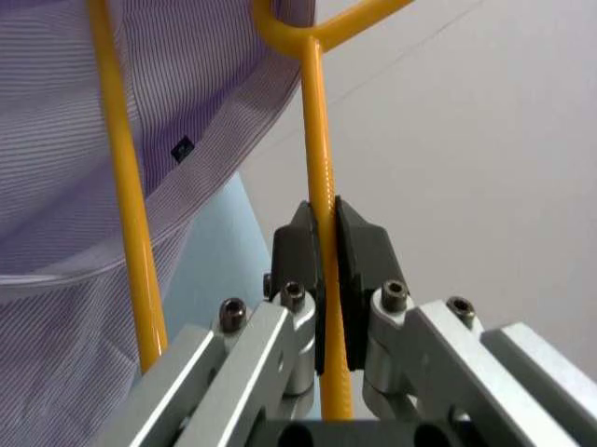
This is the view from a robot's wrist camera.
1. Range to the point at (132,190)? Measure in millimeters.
~147 millimeters
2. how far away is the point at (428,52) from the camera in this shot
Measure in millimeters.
~545 millimeters
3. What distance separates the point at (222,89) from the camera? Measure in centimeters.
~19.1 centimeters
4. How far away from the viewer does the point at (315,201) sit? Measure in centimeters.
~13.7 centimeters
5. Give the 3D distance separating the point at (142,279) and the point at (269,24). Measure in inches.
~4.6 inches
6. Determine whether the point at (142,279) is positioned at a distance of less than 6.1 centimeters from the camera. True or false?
false
